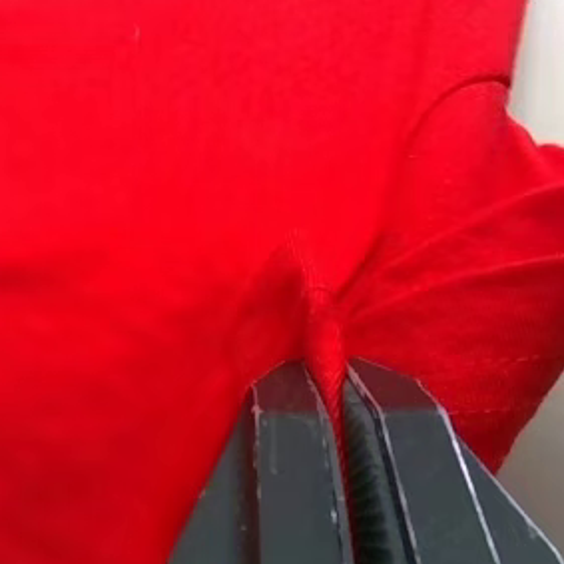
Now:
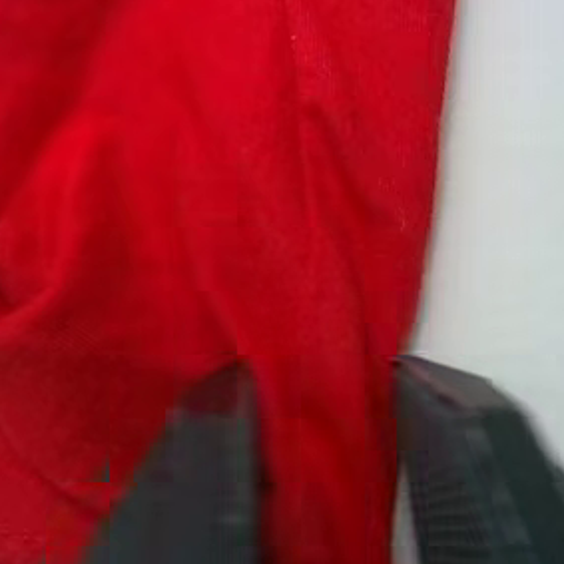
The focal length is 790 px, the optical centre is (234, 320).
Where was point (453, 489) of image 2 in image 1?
on the gripper
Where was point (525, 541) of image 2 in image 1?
on the gripper
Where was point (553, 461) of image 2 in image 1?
on the gripper
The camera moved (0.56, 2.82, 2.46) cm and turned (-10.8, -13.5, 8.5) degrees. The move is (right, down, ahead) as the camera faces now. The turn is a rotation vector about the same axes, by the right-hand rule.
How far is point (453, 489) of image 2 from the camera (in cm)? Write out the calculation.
In image 1: it moves with the camera, so can't triangulate
Estimated depth ≈ 7.5 cm
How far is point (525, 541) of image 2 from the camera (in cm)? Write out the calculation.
In image 1: it moves with the camera, so can't triangulate
Estimated depth ≈ 6.5 cm
